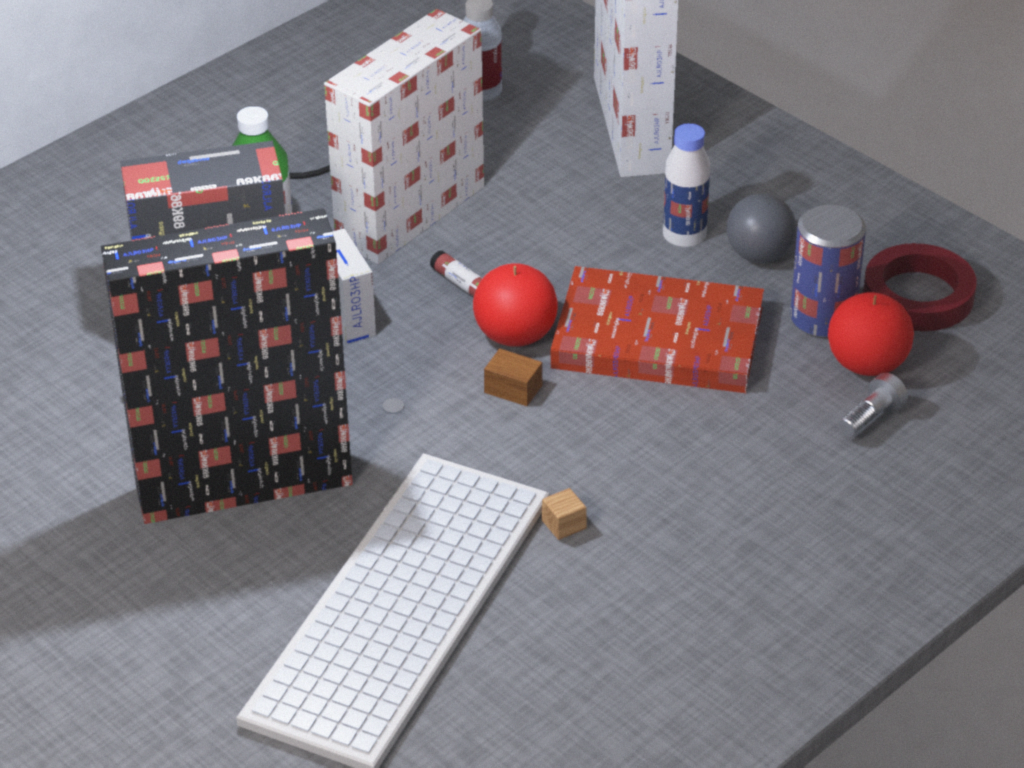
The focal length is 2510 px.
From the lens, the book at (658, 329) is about 8.1 ft away.
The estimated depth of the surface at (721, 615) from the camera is 7.3 ft.
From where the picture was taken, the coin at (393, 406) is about 8.0 ft away.
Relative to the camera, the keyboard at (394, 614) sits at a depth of 7.2 ft.
